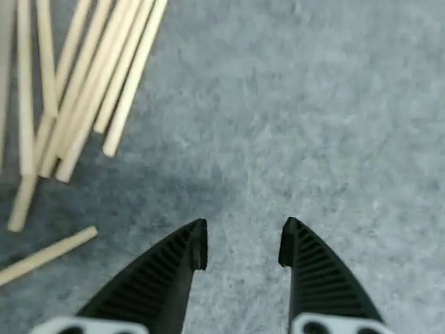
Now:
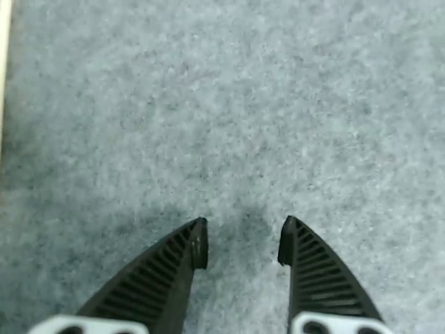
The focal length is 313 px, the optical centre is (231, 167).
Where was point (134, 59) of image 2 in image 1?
[260, 71]
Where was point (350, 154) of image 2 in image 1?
[411, 217]
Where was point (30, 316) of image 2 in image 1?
[112, 260]
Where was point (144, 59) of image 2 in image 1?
[268, 74]
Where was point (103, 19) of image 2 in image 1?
[244, 24]
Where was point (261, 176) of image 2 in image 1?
[334, 210]
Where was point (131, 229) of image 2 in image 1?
[216, 217]
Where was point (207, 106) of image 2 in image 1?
[308, 135]
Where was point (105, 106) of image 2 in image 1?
[224, 104]
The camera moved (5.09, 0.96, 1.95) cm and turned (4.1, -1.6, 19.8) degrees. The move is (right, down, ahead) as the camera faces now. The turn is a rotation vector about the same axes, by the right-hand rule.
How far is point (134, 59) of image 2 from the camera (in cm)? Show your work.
Match in image 1: (260, 71)
Lens distortion: small
Corrected for the turn = (260, 71) rotated by (-4.1, 1.6, -19.8) degrees = (238, 89)
Parallax in x = 238 − 134 = 104 px
Pixels from centre = 238 − 231 = 7 px
Depth = (focal length × move right − pixels from centre × move ahead) ÷ parallax = (313 × 5.09 − 7 × 1.95) ÷ 104 = (1593.17 − 13.65) ÷ 104 = 1579.52 ÷ 104 = 15.2 cm
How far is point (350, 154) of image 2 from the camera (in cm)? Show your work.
Match in image 1: (411, 217)
Lens distortion: small
Corrected for the turn = (411, 217) rotated by (-4.1, 1.6, -19.8) degrees = (434, 173)
Parallax in x = 434 − 350 = 84 px
Pixels from centre = 434 − 231 = 203 px
Depth = (focal length × move right − pixels from centre × move ahead) ÷ parallax = (313 × 5.09 − 203 × 1.95) ÷ 84 = (1593.17 − 395.85) ÷ 84 = 1197.32 ÷ 84 = 14.3 cm
